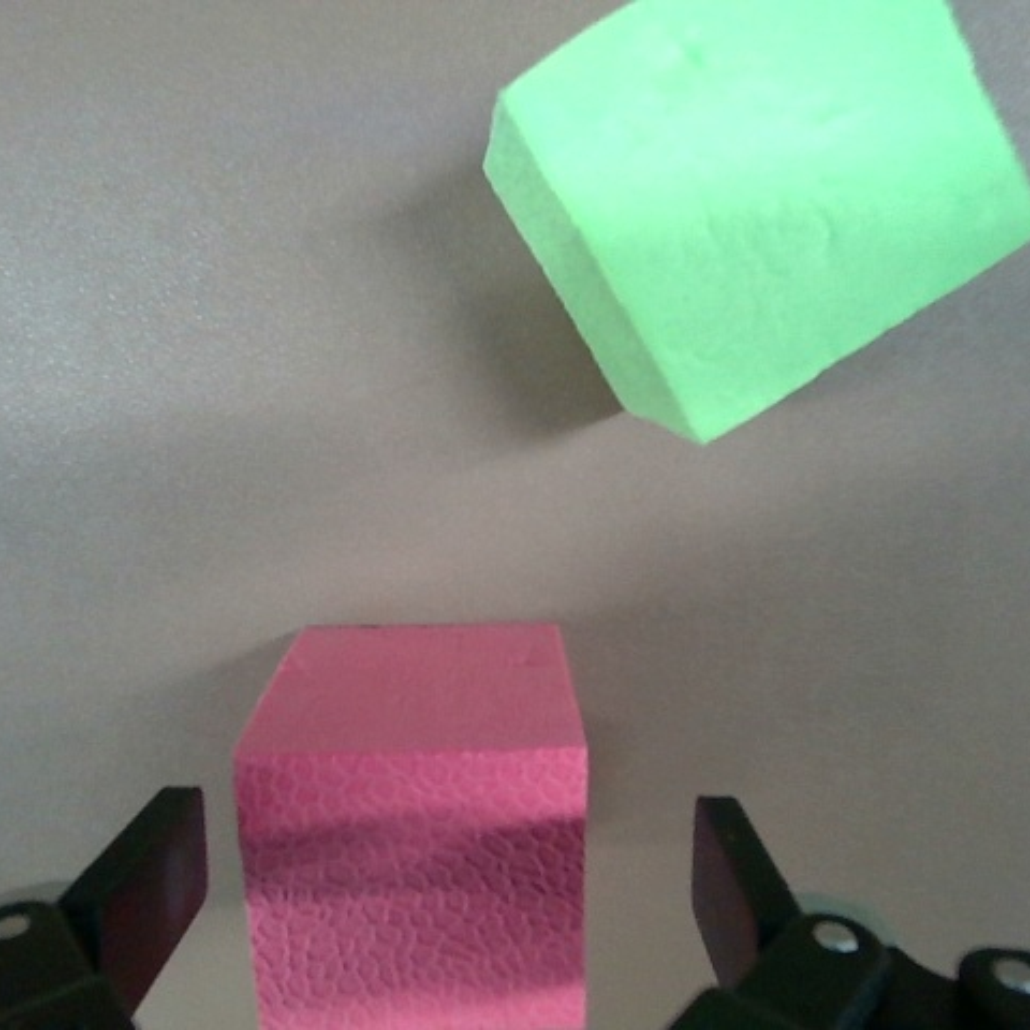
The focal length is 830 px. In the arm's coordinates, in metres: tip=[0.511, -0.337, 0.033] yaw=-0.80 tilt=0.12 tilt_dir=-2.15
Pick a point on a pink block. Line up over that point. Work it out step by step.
Pink block: pixel (413, 756)
Where the gripper would land: (450, 838)
Error right in the image ≈ -0.005 m
Error up in the image ≈ 0.028 m
Image right, in the arm's axes = (cos(yaw), sin(yaw)) = (cos(-0.80), sin(-0.80)) = (0.697, -0.717)
Image up, in the arm's axes = (-sin(yaw), cos(yaw)) = (0.717, 0.697)
Move = error right * image right + error up * image up = -0.005 * (0.697, -0.717) + 0.028 * (0.717, 0.697) = (0.017, 0.023) m
Goal = tip + move = (0.511, -0.337) + (0.017, 0.023) = (0.528, -0.314) m
Length of the move = sqrt(0.017^2 + 0.023^2) = 0.029 m
Lined up to begin with (within 0.02 m)? 0.029 >= 0.02, so no
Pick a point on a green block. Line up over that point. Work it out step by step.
Green block: pixel (741, 183)
Where the gripper would land: (450, 838)
Error right in the image ≈ 0.045 m
Error up in the image ≈ 0.117 m
Image right, in the arm's axes = (cos(yaw), sin(yaw)) = (cos(-0.80), sin(-0.80)) = (0.697, -0.717)
Image up, in the arm's axes = (-sin(yaw), cos(yaw)) = (0.717, 0.697)
Move = error right * image right + error up * image up = 0.045 * (0.697, -0.717) + 0.117 * (0.717, 0.697) = (0.115, 0.049) m
Goal = tip + move = (0.511, -0.337) + (0.115, 0.049) = (0.626, -0.288) m
Length of the move = sqrt(0.115^2 + 0.049^2) = 0.125 m
Lined up to begin with (within 0.02 m)? 0.125 >= 0.02, so no
